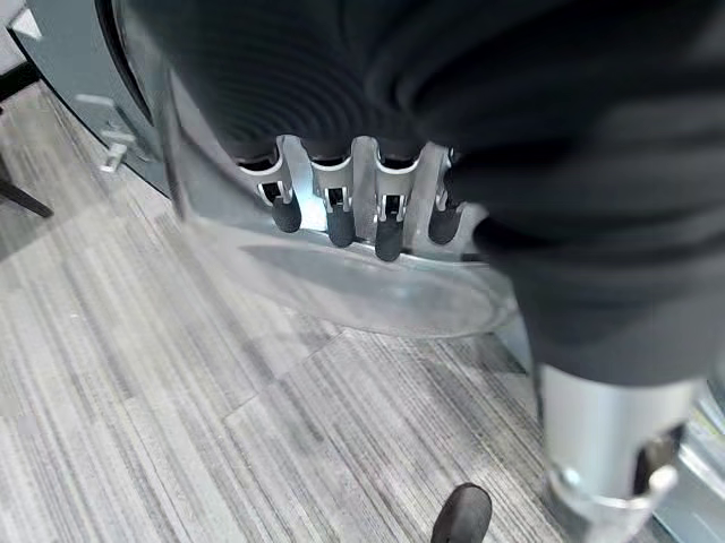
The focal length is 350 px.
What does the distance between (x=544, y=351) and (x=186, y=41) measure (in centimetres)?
9.5

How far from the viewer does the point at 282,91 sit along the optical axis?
0.239 feet

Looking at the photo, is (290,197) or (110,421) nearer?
(290,197)

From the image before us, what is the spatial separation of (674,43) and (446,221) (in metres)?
0.100

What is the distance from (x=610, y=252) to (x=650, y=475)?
5.5cm

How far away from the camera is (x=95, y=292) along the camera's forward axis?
713mm

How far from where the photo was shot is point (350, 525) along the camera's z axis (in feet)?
1.806

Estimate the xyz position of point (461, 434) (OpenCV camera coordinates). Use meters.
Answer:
(0.147, 0.232, 0.576)

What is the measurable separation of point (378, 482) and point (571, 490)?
1.756ft

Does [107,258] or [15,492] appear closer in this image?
[15,492]

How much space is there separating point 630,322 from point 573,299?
0.010 metres

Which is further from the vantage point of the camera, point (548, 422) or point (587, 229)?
point (548, 422)

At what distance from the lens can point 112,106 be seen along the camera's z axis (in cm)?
28.7

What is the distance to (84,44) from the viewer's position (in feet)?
0.802

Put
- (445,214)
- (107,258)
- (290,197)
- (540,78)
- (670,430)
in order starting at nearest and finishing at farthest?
(540,78) → (670,430) → (445,214) → (290,197) → (107,258)

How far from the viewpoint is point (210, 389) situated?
632 mm

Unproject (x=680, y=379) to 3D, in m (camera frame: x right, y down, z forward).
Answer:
(0.059, 0.017, 0.068)

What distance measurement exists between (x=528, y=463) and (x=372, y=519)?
258 mm

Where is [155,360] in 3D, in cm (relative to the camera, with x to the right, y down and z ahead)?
(-39.8, 12.6, 65.7)

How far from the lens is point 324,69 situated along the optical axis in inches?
2.60

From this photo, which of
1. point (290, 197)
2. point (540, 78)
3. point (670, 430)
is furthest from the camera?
point (290, 197)

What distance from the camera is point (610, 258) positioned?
0.200 ft

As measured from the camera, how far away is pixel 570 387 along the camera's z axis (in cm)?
8.0
